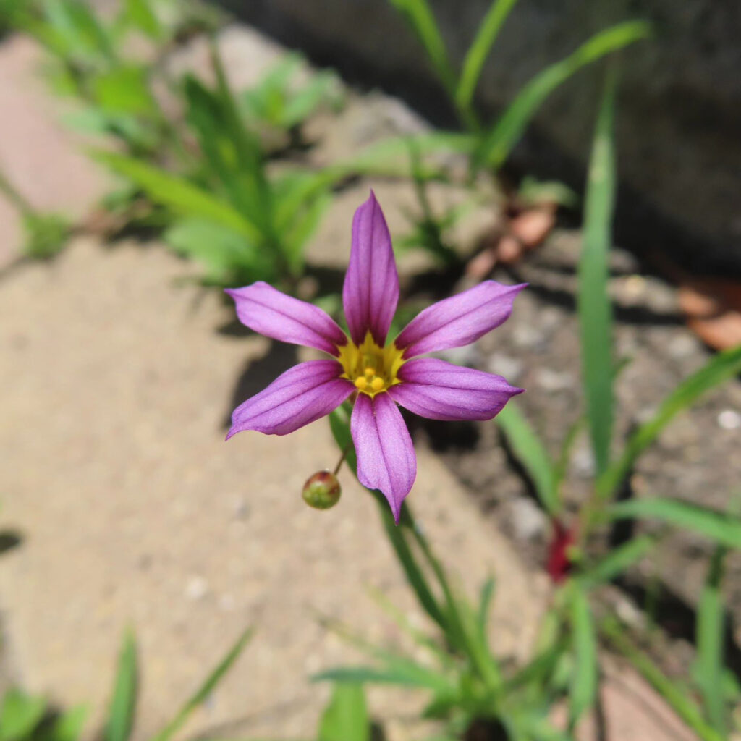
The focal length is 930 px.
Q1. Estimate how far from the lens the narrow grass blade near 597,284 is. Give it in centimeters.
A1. 6.0

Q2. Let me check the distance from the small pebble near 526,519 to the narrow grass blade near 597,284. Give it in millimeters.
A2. 22

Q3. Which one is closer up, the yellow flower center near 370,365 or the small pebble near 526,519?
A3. yellow flower center

